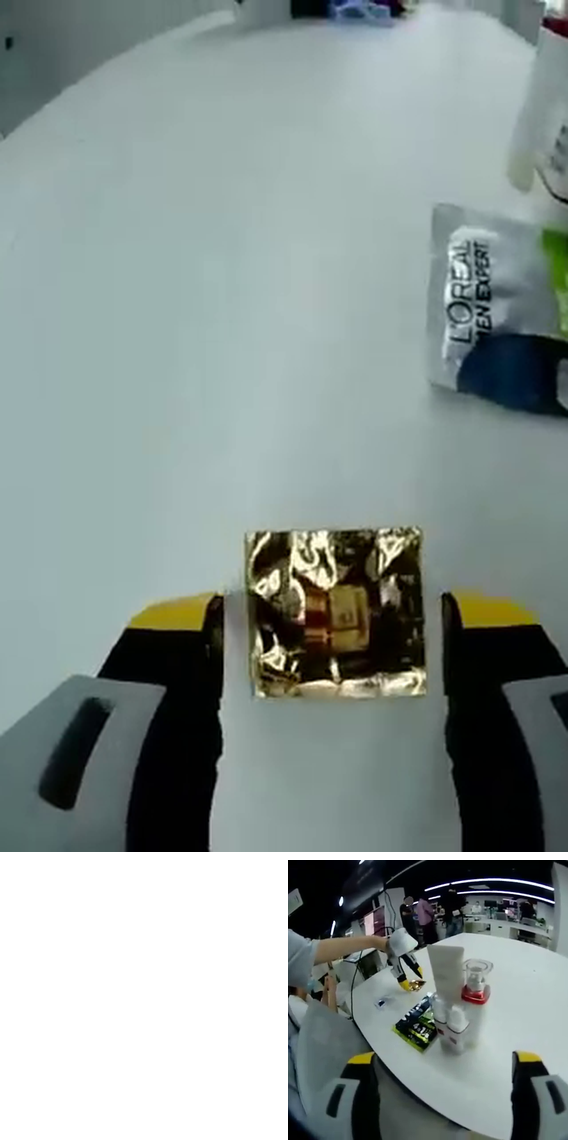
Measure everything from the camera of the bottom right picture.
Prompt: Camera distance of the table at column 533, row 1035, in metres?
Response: 0.190 metres

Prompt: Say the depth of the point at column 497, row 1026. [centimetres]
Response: 24.1 centimetres

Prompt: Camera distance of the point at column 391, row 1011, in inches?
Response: 14.2 inches

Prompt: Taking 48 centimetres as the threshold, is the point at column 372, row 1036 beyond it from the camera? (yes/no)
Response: No

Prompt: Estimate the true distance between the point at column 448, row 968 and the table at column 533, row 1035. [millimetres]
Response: 243 millimetres

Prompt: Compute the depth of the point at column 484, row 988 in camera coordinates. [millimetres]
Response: 152 millimetres

